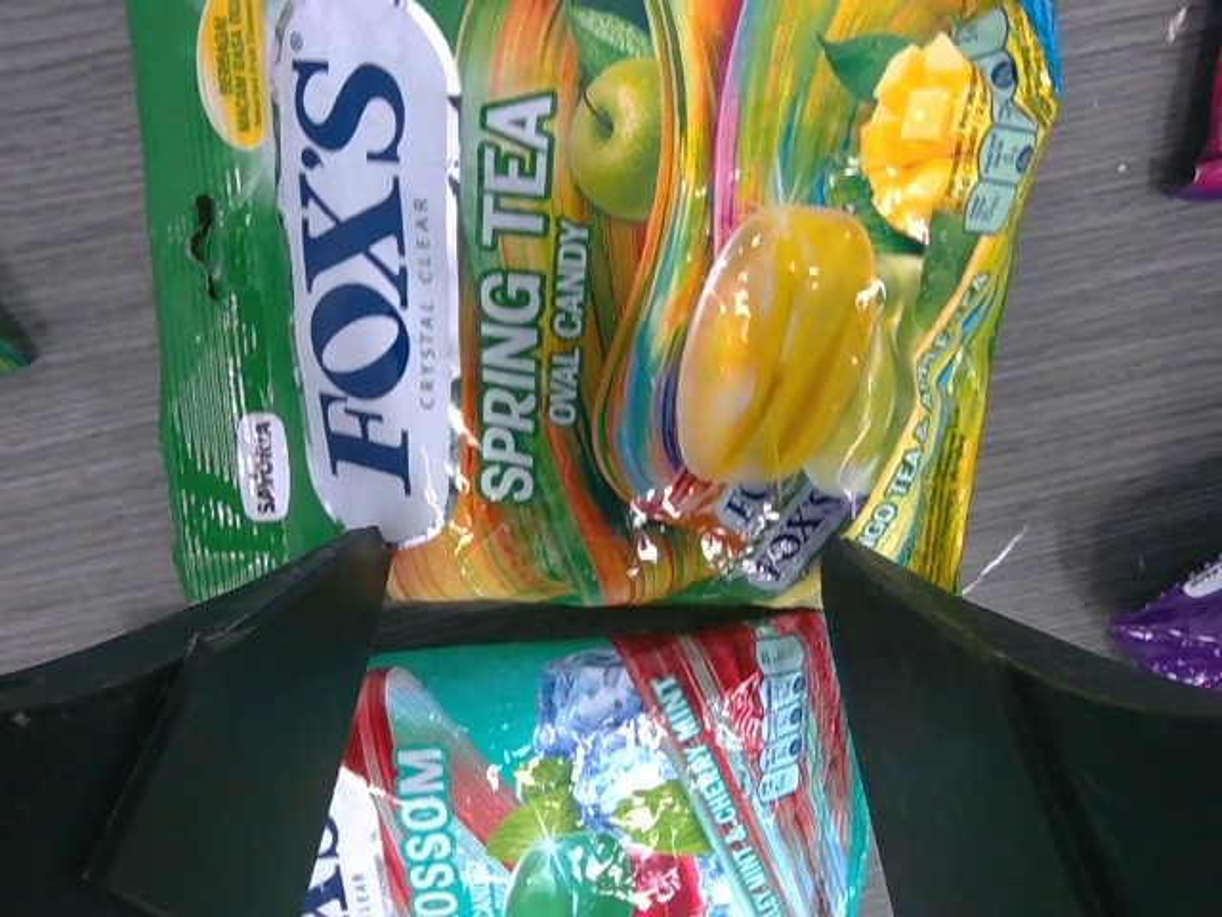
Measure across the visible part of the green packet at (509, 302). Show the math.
Actual size ≈ 16.2 cm
Endpoints: (157, 302), (1003, 302)
Apparent size = 1003 - 157 = 846 px
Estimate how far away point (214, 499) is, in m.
0.15
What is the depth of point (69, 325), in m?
0.15
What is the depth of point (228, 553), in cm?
15.8
